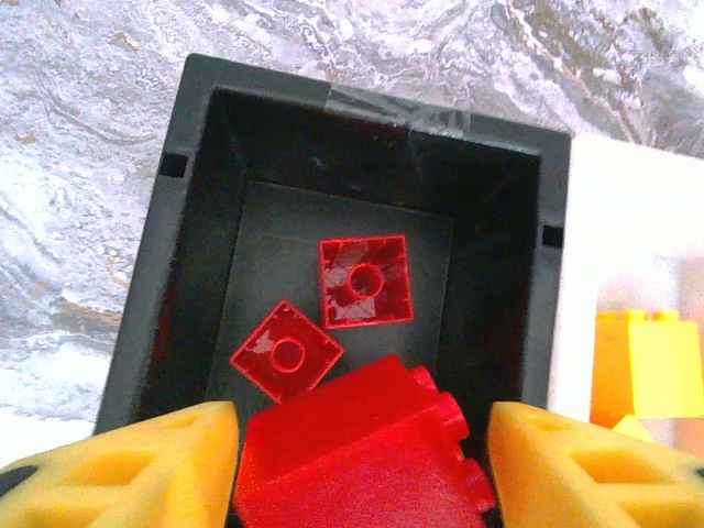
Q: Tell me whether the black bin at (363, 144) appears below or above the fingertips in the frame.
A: above
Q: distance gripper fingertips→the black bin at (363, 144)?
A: ~9.0 centimeters
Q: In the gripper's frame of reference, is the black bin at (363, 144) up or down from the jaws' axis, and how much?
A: up: 4.6 centimeters
